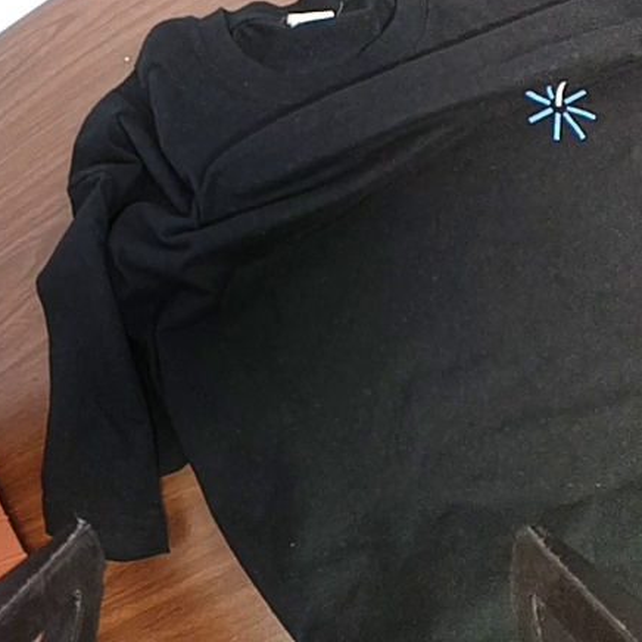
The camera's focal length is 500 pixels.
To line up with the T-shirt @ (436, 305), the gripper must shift right.
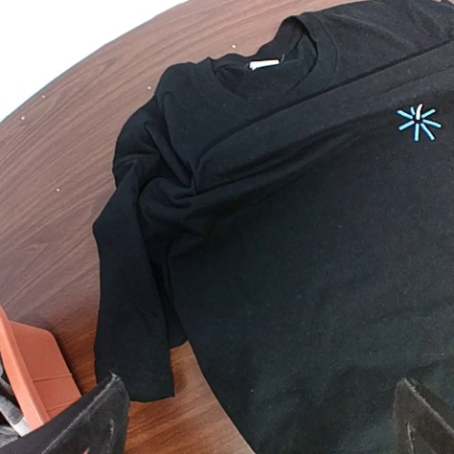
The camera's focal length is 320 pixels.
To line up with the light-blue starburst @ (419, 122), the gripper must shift right.
